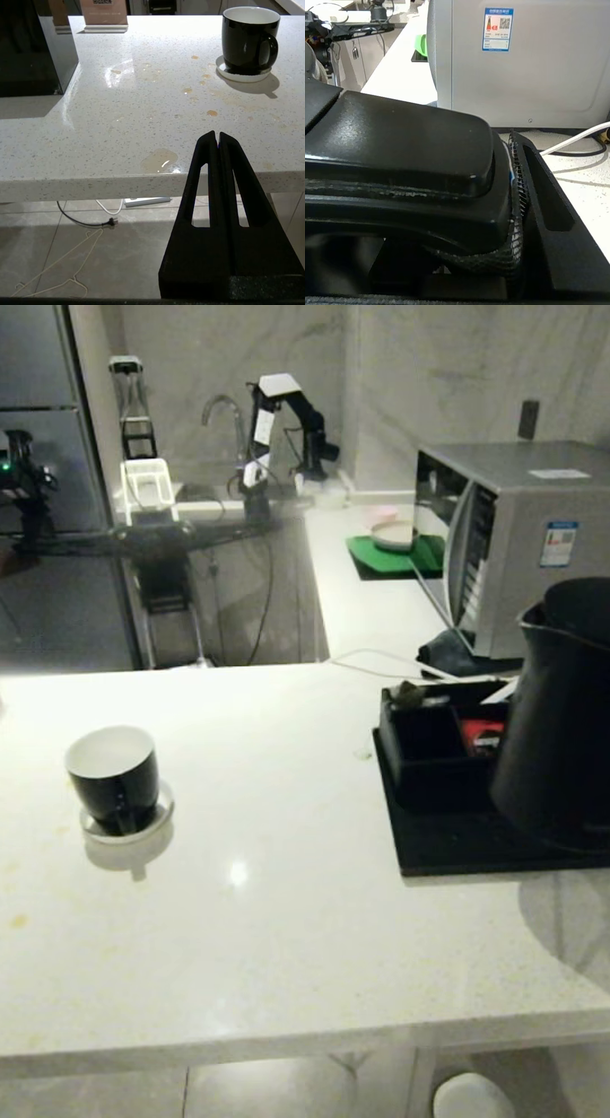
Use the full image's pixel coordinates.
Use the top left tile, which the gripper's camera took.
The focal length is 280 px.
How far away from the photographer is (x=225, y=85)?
0.46 meters

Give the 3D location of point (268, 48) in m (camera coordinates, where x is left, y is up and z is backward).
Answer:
(-0.185, 0.167, -0.422)

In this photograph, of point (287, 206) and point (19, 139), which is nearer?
point (19, 139)

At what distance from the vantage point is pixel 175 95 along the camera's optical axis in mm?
445

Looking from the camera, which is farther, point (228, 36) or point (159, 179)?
point (228, 36)

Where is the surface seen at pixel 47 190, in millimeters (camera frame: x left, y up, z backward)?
(118, -44, -337)

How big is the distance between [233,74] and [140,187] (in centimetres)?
27.4

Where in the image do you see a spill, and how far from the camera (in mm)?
[159, 159], 336 mm

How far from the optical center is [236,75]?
0.46 metres

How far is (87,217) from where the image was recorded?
133.2cm

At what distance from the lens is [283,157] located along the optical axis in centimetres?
32.0

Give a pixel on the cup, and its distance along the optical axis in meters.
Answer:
(248,40), 0.421 meters

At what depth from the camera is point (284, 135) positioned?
13.80 inches

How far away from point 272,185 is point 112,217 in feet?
3.55

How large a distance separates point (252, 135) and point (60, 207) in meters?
1.21

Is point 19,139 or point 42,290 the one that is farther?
point 42,290

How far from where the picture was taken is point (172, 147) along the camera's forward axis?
1.156 feet

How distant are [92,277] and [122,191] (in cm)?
92.4

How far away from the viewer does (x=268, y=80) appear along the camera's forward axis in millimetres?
466
